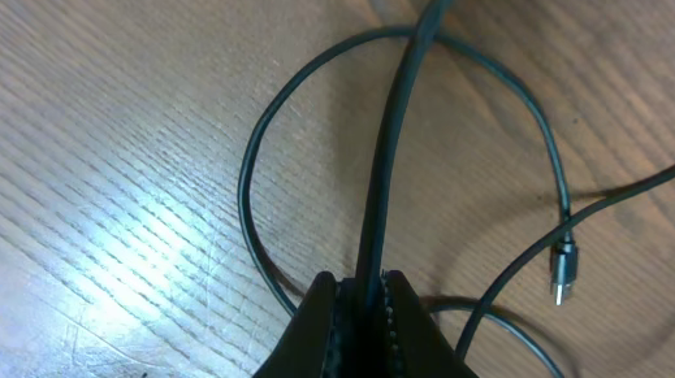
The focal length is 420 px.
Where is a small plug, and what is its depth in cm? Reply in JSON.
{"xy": [562, 250], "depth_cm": 22.2}
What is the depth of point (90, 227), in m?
0.19
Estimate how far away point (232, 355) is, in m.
0.20
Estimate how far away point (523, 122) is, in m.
0.22
